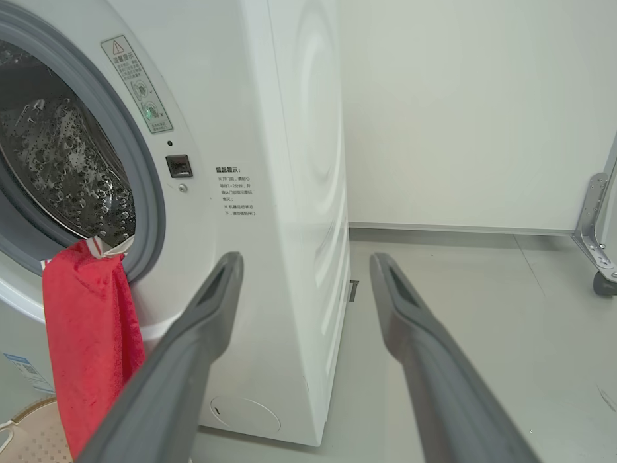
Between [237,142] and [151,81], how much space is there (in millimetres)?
90

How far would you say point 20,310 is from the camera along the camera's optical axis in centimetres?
44.2

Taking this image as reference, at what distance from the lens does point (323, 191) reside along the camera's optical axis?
467 millimetres

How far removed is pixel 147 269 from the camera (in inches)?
14.59

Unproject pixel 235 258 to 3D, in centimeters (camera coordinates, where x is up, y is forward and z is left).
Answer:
(-0.9, 10.5, 2.5)

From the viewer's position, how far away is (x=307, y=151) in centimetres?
38.3

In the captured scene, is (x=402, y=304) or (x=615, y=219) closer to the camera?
(x=402, y=304)

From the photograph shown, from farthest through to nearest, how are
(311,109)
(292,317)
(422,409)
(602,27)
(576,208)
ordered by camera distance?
(576,208) > (602,27) > (311,109) > (292,317) > (422,409)

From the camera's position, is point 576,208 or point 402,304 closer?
point 402,304

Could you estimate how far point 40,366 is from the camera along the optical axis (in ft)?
1.712

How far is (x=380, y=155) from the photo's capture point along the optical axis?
0.873m

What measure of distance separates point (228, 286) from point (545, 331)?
779mm

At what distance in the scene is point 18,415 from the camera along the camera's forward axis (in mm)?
414

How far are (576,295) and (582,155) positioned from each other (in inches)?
12.42

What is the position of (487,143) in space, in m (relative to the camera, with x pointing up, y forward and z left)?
(0.205, 0.801, -0.417)

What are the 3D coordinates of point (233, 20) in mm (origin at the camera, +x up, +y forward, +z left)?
(139, 222, 51)

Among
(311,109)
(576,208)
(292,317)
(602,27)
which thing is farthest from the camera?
(576,208)

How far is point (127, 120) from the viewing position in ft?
0.953

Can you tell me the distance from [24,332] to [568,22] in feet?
3.695

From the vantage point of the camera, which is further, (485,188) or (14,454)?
(485,188)

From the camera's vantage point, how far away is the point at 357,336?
69.6 centimetres

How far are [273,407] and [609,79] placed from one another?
900 millimetres

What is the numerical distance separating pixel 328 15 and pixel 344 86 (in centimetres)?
34.0
